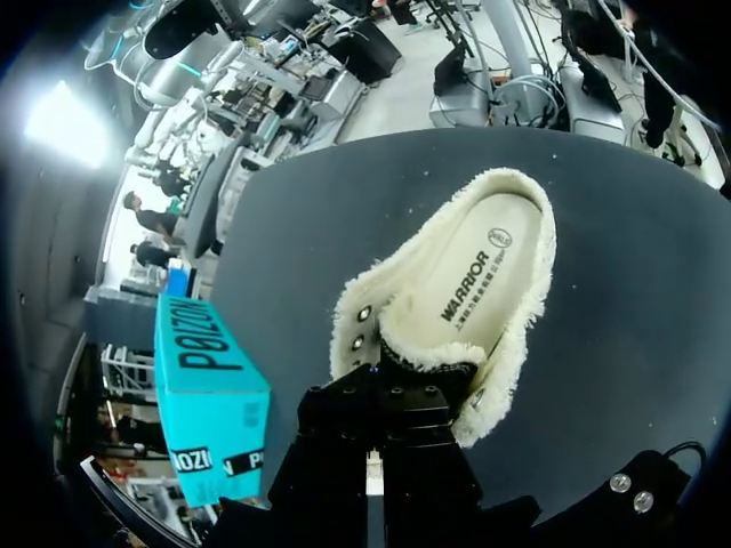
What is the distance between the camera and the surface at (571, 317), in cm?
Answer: Estimated at 12 cm.
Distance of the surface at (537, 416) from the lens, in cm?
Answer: Somewhere near 12 cm.
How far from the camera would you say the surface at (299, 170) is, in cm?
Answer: Roughly 38 cm.
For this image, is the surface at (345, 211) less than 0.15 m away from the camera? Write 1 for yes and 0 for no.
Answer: 0
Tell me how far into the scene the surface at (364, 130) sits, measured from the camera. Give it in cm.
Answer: Approximately 146 cm.
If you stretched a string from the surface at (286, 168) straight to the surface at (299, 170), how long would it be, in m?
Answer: The distance is about 0.07 m.
